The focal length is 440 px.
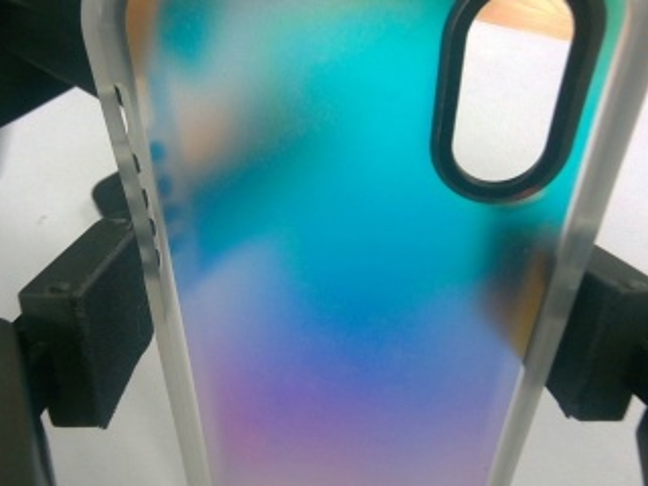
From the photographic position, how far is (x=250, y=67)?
63mm

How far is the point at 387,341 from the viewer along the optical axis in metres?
0.084

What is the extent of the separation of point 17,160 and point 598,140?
406 millimetres

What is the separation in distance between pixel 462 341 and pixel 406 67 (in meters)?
0.049

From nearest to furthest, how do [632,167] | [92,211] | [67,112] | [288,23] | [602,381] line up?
[288,23], [602,381], [632,167], [92,211], [67,112]

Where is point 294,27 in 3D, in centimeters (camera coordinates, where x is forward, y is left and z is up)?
(6.2, 0.4, 3.0)

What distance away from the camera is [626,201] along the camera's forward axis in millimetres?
247

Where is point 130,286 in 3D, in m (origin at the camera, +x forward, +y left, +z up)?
(0.081, 0.037, -0.008)

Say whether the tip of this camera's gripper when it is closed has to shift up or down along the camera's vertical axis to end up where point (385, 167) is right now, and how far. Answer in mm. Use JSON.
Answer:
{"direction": "up", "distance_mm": 18}

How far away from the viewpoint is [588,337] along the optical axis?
3.19 inches

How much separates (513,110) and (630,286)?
0.258 m

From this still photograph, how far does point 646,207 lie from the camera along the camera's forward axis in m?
0.243

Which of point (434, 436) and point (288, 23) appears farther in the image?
point (434, 436)

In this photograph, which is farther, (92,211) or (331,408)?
(92,211)

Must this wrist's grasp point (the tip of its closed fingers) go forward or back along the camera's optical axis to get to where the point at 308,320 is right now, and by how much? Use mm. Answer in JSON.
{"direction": "back", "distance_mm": 31}

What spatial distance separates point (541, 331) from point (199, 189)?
0.065m

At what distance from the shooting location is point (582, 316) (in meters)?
0.083

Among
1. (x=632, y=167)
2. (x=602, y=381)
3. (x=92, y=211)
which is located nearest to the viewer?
(x=602, y=381)

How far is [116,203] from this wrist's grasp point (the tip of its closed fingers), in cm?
22.2

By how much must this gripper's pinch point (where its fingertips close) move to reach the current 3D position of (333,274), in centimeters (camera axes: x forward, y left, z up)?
(-3.5, -0.2, 0.1)

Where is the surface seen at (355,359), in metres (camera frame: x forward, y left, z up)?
(0.085, -0.006, -0.022)

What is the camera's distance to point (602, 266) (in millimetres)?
83

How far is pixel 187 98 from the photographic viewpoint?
0.065 m

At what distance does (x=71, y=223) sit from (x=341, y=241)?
279 millimetres

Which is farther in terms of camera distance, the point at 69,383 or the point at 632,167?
the point at 632,167

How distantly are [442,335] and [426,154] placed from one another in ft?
0.112

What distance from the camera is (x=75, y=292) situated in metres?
0.067
